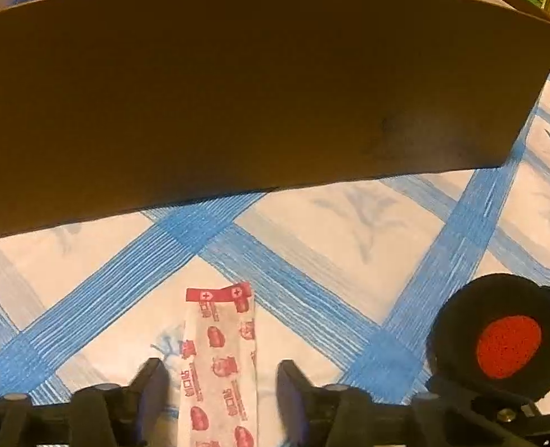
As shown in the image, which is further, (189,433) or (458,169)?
(458,169)

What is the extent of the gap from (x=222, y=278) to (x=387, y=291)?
0.08 meters

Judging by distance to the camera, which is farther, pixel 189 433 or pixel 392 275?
pixel 392 275

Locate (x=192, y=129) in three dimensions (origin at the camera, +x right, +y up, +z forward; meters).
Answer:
(-0.036, 0.042, 0.180)

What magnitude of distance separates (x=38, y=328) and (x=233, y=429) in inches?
3.83

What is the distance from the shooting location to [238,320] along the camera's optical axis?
17.5cm

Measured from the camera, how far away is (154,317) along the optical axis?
0.17m

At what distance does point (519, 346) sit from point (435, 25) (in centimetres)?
15.4

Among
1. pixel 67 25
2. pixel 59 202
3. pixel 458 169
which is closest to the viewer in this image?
pixel 67 25

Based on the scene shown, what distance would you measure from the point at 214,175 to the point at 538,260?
19.9cm

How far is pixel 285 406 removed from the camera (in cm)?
13.4

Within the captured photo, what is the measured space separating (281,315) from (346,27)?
128mm

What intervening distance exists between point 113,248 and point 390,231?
14.4cm

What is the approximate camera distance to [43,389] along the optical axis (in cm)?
14.3

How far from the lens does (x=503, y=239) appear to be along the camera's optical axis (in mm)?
227

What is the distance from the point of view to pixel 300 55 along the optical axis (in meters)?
0.17

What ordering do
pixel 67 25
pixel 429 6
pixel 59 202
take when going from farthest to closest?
pixel 59 202
pixel 429 6
pixel 67 25

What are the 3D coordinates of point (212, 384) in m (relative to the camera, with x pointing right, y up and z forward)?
(-0.024, -0.064, 0.156)

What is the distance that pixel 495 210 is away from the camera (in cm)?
24.2

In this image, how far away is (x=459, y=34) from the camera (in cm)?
17.6

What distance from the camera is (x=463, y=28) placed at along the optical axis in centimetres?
17.4

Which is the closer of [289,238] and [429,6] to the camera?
[429,6]

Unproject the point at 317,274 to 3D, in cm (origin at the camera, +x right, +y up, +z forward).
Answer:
(2.0, -2.4, 19.6)
